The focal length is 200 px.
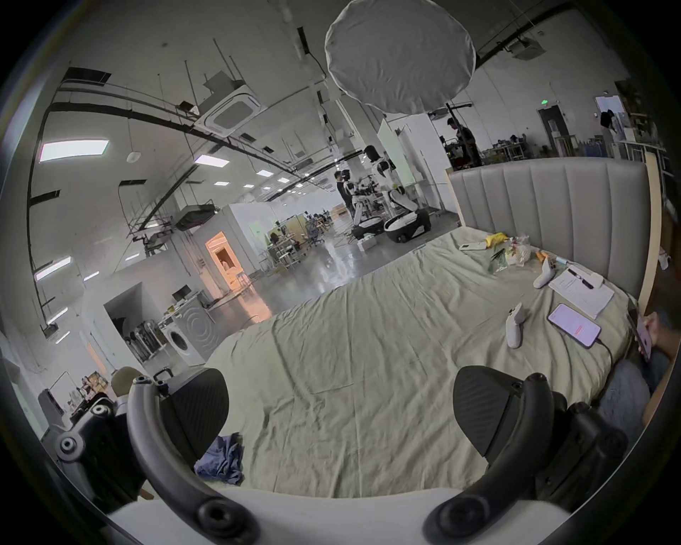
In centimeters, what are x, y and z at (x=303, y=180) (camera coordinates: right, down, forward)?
(-139.5, -344.6, 693.7)

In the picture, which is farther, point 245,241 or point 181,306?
point 245,241

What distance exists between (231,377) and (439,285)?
1.059 m

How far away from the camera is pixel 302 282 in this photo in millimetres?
3801

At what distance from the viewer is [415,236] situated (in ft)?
9.401

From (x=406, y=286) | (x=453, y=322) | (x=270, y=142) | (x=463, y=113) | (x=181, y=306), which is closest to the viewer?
(x=453, y=322)

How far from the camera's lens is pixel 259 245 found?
7111mm

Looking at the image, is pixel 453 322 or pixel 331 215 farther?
pixel 331 215

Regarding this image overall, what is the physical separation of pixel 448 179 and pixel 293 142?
7623mm

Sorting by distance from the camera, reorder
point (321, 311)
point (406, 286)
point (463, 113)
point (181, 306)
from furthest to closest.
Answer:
1. point (463, 113)
2. point (181, 306)
3. point (321, 311)
4. point (406, 286)

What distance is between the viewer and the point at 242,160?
6.062 meters

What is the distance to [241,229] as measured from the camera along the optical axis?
659.7cm

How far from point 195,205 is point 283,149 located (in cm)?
394.4

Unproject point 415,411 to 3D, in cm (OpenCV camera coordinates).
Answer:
(16.7, 31.2, 36.4)

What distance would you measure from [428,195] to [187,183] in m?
7.907

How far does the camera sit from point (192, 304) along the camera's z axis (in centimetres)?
236.6

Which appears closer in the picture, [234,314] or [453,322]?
[453,322]

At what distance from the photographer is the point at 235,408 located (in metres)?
0.596

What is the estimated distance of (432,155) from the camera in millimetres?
2579

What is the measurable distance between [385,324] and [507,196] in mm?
743

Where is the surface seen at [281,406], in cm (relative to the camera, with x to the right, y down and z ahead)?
(-19.4, 43.4, 54.4)

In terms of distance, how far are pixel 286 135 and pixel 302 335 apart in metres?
8.081

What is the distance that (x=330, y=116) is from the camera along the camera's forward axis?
576.6 cm
